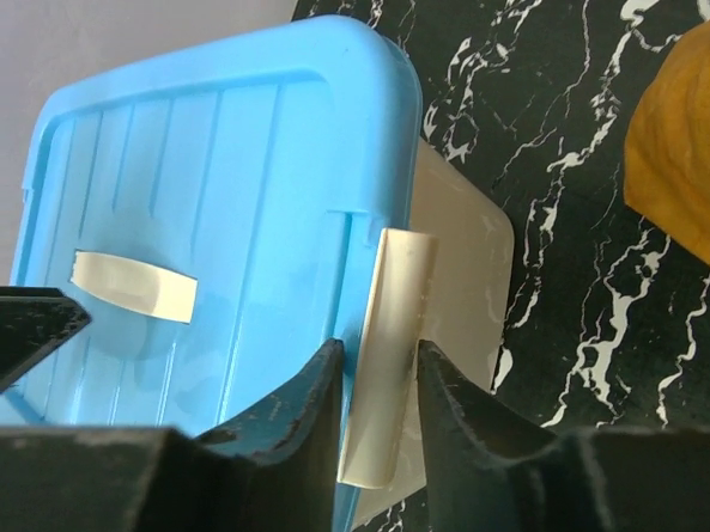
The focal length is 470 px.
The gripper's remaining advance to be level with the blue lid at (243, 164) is 3.4 inches.
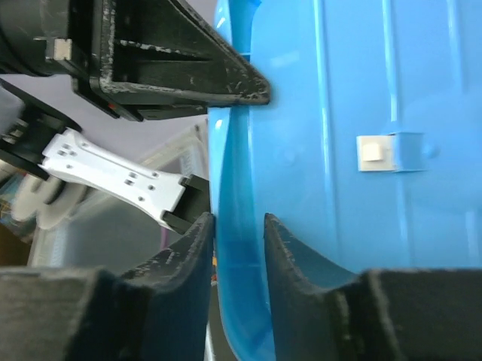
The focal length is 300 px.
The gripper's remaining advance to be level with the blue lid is 2.2 inches.
